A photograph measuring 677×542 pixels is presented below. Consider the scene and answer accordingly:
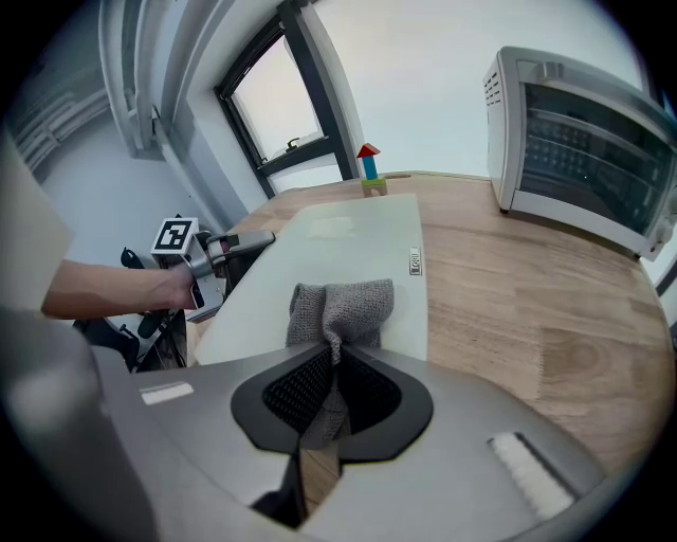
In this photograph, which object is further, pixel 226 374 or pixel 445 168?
pixel 445 168

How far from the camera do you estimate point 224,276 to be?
0.221 metres

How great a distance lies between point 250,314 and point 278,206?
0.604 meters

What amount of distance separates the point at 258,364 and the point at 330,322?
5.1cm

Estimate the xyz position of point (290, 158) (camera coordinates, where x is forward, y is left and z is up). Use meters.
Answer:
(0.984, 0.351, 0.765)

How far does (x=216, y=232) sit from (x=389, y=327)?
2.142 m

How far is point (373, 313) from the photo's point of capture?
0.106 meters

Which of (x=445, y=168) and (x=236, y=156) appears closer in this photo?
(x=445, y=168)

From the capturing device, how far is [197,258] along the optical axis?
17.0cm

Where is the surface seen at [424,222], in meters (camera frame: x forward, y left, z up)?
(0.262, -0.152, 0.077)

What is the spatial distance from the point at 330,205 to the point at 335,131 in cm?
69.0

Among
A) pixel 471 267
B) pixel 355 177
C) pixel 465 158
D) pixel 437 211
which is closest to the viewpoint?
pixel 471 267

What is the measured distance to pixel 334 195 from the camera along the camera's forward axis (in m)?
0.510

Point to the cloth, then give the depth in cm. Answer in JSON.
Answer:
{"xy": [342, 306], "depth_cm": 10.6}

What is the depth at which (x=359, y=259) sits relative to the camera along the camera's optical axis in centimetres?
16.2

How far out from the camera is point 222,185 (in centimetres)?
117.0

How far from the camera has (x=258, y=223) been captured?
57.4 centimetres

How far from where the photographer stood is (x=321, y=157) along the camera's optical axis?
0.888 meters
